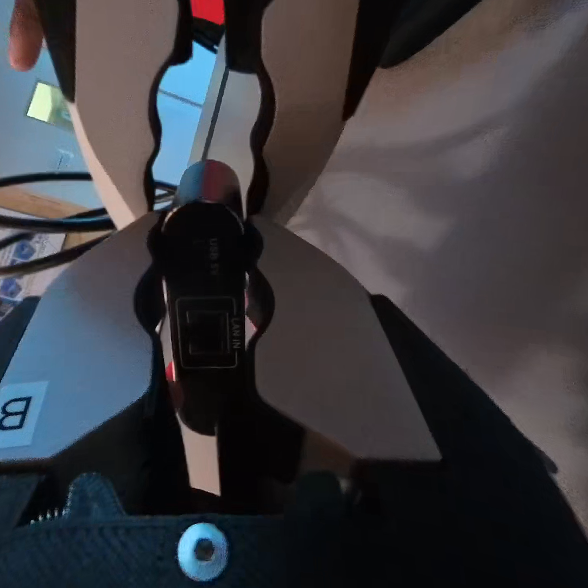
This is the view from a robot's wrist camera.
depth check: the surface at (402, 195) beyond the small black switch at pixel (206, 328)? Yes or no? yes
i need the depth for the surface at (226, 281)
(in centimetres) Roughly 11.3 centimetres.
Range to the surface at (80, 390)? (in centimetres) Looks like 6.9 centimetres.
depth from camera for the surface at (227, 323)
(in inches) That's 4.7 inches.
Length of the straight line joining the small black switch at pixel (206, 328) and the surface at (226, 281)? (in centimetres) Just about 1.5 centimetres.
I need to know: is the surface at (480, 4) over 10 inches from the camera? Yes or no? no
